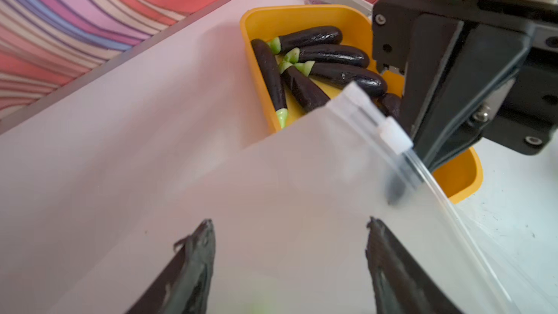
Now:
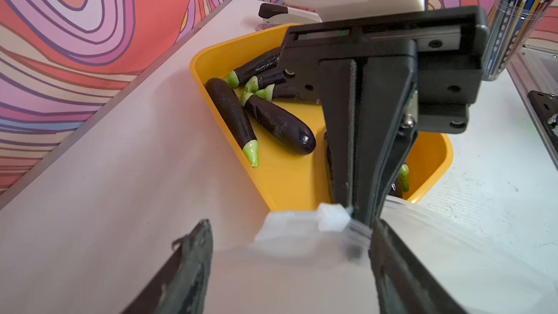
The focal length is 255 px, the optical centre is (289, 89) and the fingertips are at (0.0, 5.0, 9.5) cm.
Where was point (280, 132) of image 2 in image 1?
[311, 108]
